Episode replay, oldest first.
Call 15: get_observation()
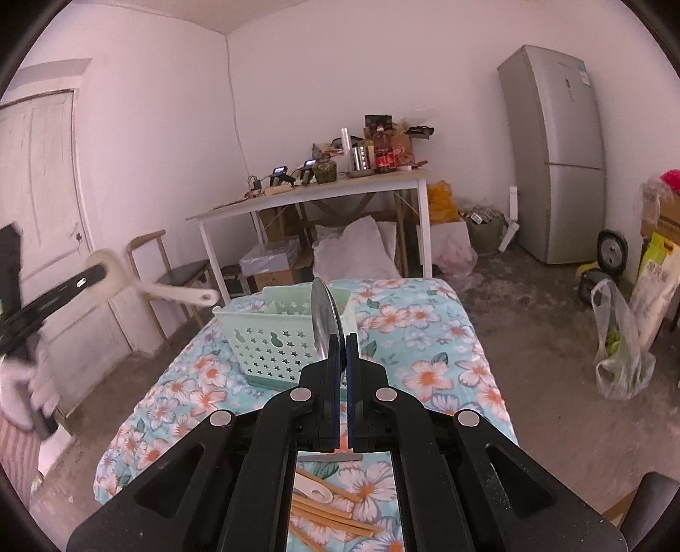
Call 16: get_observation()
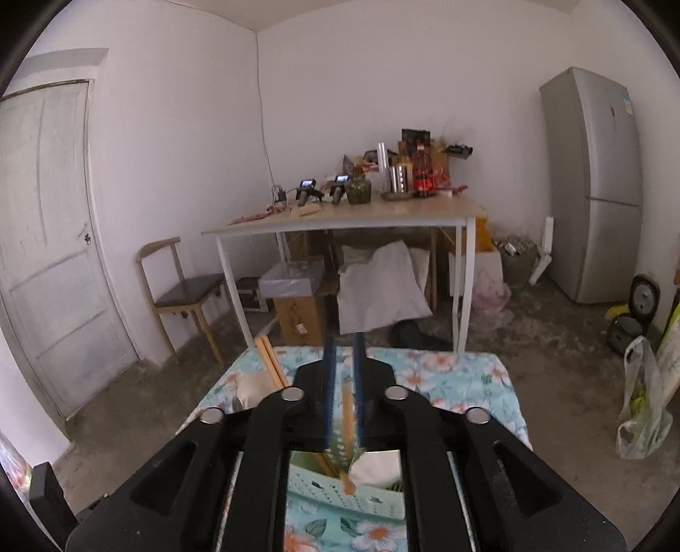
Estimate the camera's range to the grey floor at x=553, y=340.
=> 1.07 meters.
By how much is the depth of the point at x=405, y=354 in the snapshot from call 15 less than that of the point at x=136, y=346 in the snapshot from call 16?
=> 0.88 meters.
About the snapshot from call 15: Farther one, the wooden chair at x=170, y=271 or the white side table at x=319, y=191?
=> The wooden chair.
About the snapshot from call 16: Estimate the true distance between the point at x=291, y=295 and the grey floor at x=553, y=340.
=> 1.44 meters.
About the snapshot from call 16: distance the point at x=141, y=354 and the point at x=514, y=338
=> 2.28 meters.
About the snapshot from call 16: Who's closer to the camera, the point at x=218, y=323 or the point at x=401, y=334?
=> The point at x=401, y=334.
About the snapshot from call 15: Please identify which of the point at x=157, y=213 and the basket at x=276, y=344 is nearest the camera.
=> The basket at x=276, y=344.
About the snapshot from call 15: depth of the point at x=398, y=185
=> 0.92 meters.
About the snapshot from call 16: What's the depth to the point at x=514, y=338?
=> 1.18 meters.
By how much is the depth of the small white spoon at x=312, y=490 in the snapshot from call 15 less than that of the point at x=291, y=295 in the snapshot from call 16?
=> 1.09 meters.
